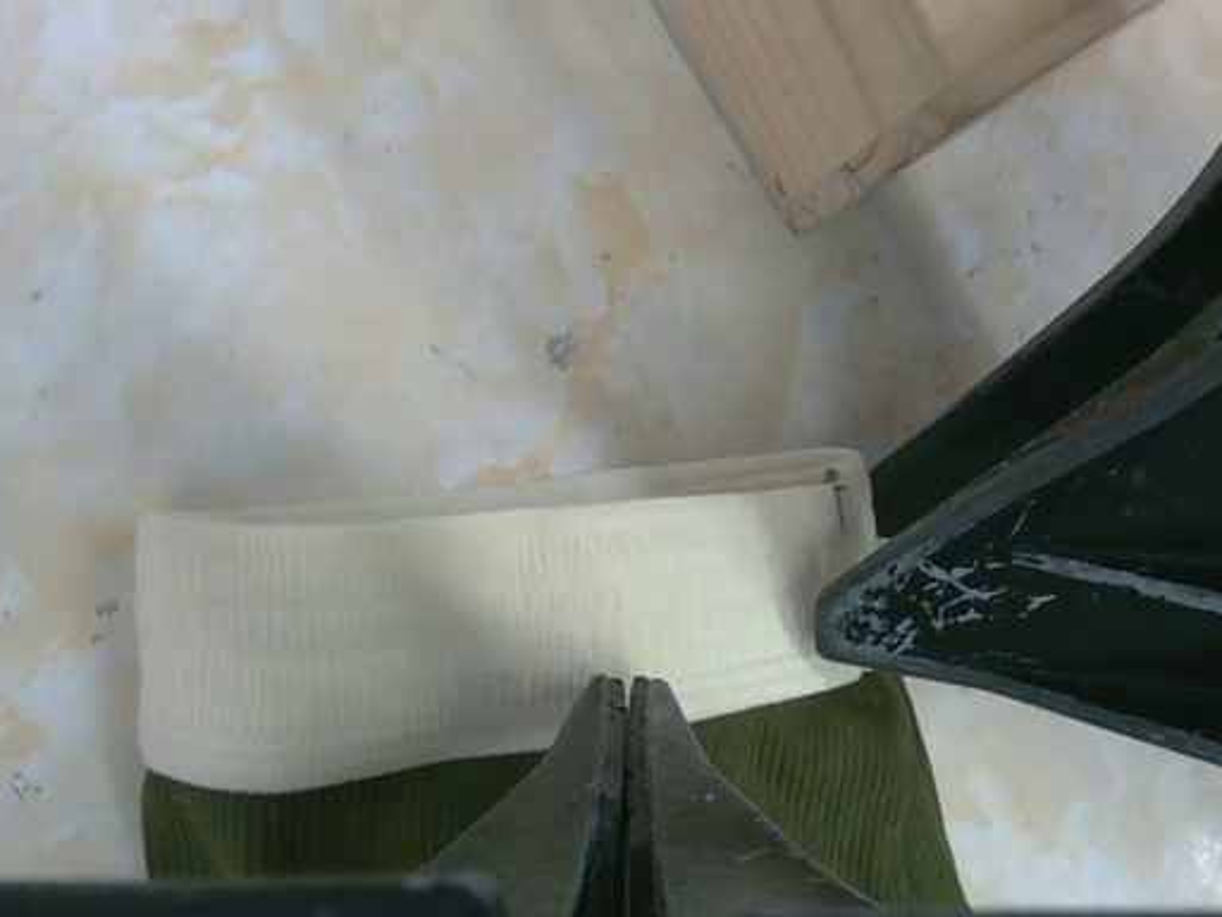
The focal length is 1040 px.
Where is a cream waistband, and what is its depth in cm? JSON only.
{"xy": [383, 634], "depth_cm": 14.1}
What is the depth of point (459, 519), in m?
0.147
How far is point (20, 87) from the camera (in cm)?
15.9
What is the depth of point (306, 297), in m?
0.174
